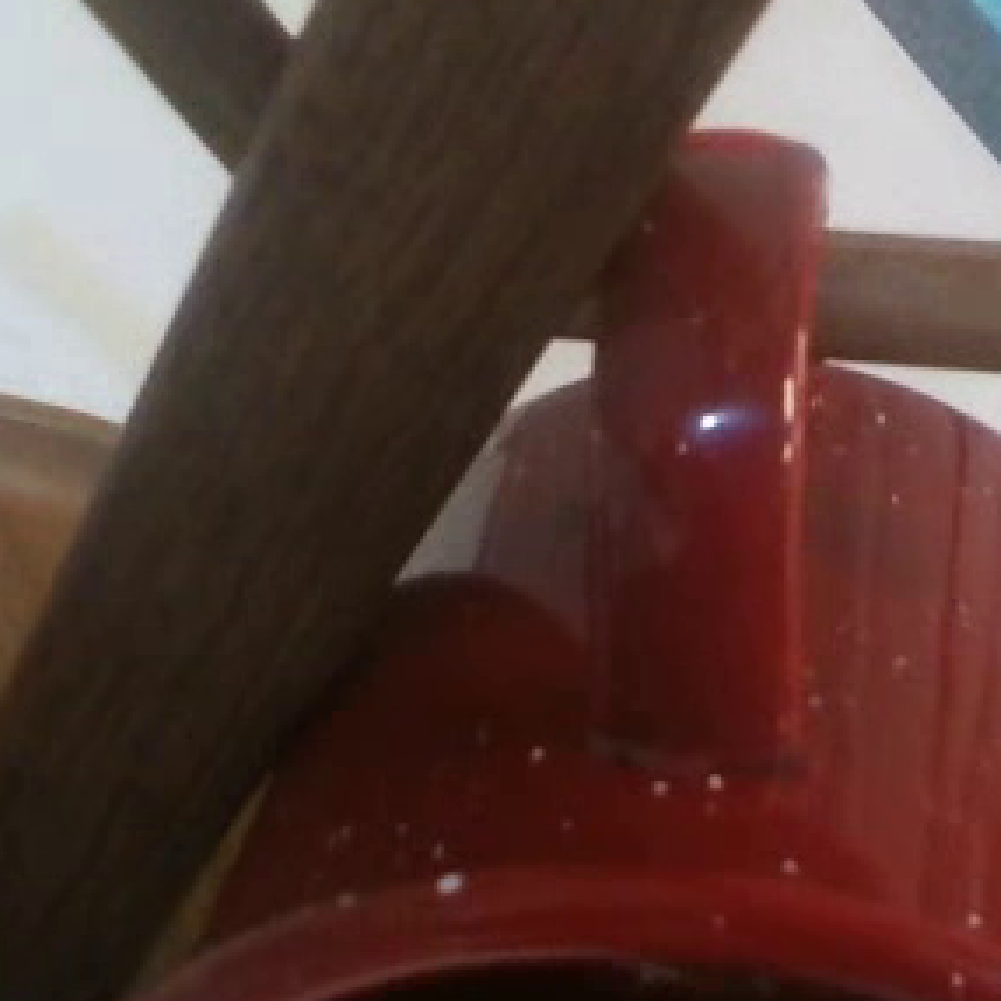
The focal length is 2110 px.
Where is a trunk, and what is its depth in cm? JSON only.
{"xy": [362, 397], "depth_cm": 15.2}
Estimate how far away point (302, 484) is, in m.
0.158
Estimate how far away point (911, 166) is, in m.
0.498
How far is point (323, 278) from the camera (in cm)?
14.5
